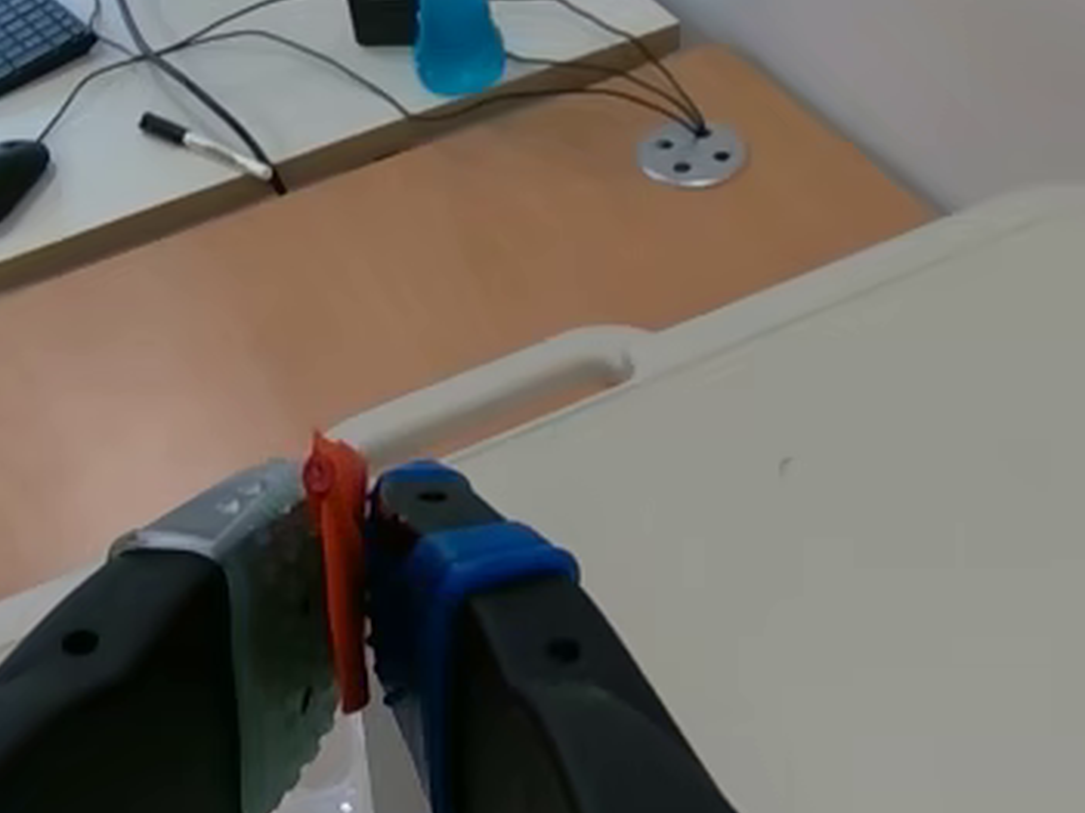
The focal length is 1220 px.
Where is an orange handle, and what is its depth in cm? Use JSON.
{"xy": [341, 557], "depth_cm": 12.2}
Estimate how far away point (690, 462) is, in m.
0.389
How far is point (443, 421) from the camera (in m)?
0.419
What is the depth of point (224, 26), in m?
1.014
